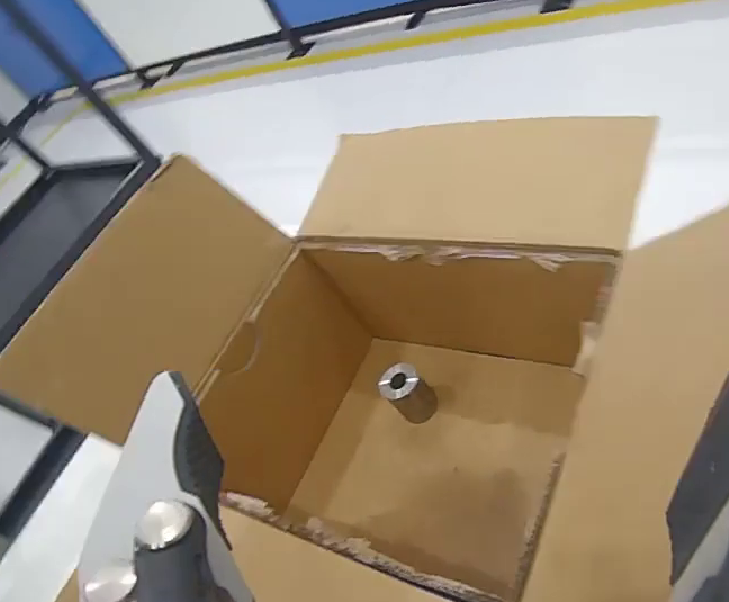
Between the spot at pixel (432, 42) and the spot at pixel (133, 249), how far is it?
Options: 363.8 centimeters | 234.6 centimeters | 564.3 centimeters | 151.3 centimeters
234.6 centimeters
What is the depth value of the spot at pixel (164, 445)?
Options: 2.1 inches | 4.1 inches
4.1 inches
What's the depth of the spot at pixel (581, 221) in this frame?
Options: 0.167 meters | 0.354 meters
0.354 meters
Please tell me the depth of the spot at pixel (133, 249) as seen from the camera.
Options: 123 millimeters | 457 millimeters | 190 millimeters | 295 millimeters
457 millimeters
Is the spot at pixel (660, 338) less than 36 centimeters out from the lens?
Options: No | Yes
Yes
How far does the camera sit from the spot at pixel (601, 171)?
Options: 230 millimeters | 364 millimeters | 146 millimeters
364 millimeters
